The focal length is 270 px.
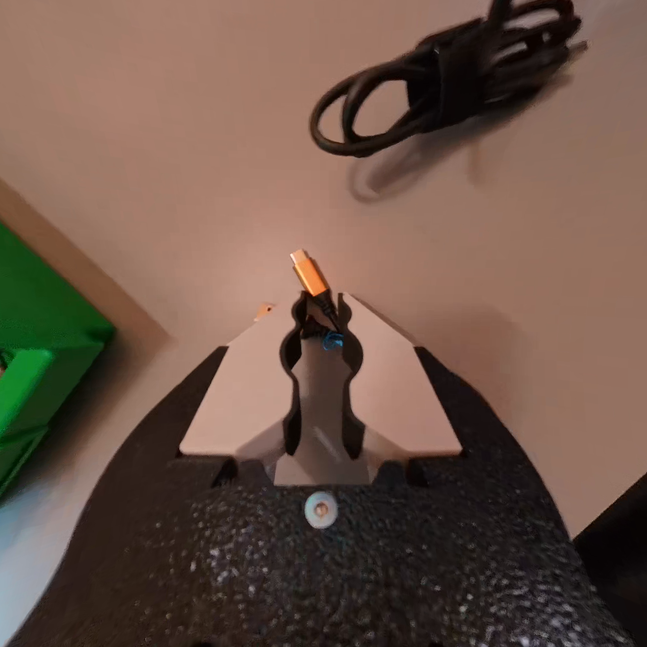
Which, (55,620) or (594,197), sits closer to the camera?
(55,620)

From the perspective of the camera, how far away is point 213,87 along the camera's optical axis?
0.520 feet

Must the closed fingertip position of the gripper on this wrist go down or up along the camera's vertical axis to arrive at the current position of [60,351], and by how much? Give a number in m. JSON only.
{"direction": "down", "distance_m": 0.027}

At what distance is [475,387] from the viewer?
14.8cm

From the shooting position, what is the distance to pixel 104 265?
0.567 feet

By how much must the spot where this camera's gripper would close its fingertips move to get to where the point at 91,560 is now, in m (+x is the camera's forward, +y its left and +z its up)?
(-0.106, 0.040, -0.055)

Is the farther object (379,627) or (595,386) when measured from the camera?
(595,386)

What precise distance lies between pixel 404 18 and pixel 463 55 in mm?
75

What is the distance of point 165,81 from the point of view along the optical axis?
0.162m

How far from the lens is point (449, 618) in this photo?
1.52 inches

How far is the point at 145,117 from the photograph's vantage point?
165 millimetres

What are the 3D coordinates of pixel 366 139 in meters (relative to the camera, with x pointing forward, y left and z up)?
(0.112, -0.018, 0.076)

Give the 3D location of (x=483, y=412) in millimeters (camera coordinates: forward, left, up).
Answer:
(73, -43, -24)

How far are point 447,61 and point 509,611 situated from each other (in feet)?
0.504

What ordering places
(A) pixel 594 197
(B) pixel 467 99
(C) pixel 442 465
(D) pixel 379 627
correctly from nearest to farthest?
(D) pixel 379 627
(C) pixel 442 465
(B) pixel 467 99
(A) pixel 594 197

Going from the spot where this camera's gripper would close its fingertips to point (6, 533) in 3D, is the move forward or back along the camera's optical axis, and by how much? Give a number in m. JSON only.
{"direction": "forward", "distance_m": 0.041}

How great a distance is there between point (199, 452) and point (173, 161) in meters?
0.174

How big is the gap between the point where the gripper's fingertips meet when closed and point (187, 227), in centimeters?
9.4

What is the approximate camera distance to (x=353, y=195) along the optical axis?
5.98 inches

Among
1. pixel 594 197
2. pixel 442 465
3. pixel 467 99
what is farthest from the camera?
pixel 594 197

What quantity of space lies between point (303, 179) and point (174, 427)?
0.462 ft

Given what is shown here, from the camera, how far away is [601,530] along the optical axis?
0.164m

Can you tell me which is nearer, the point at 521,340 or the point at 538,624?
the point at 538,624

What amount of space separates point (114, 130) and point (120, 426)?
18.6 cm

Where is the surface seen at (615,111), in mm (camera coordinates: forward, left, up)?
(133, -143, 104)

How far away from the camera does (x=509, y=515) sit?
5.3 cm

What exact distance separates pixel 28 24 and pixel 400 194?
0.846 feet
